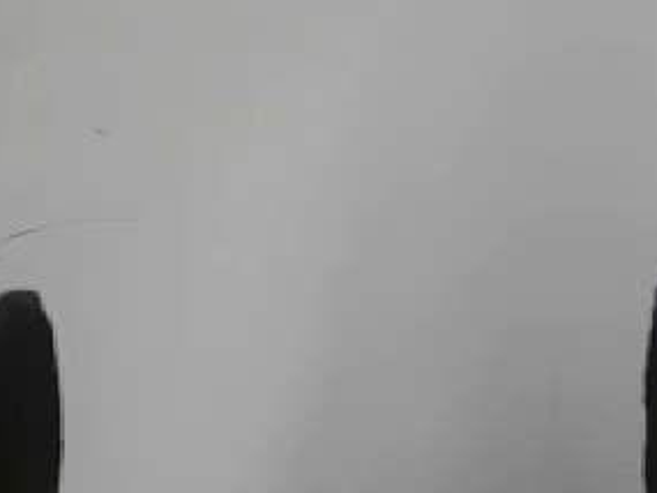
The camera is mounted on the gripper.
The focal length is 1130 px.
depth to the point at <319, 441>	33.7 centimetres
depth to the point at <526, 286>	36.4 centimetres
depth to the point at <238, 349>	35.1 centimetres
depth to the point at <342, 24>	41.9 centimetres
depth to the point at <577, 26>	42.1 centimetres
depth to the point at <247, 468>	33.3 centimetres
